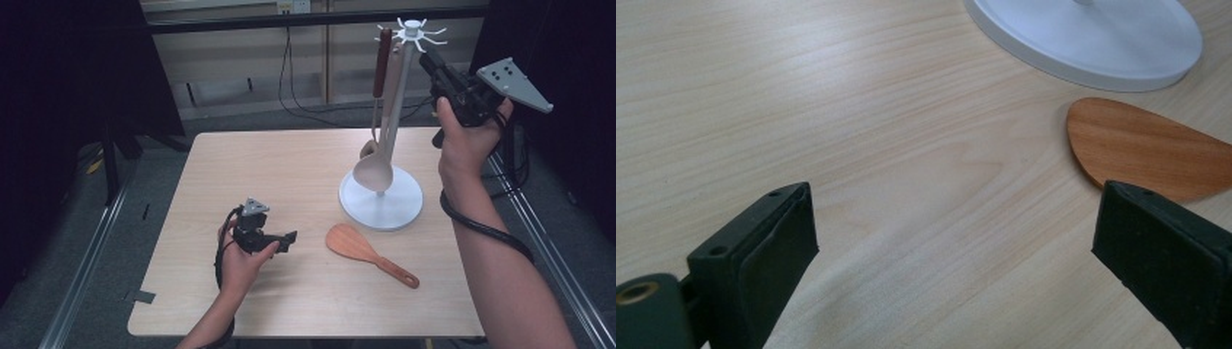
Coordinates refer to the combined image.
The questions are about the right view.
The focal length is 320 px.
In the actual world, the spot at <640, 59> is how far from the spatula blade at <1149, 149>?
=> 30.8 cm
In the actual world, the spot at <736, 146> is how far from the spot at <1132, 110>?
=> 23.9 cm
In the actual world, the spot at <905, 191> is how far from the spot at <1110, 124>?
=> 13.8 cm
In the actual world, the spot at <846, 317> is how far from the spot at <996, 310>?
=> 6.2 cm
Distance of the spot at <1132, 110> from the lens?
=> 20.6 cm
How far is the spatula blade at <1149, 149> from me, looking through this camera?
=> 19.1 cm
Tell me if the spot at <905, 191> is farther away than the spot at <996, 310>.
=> yes
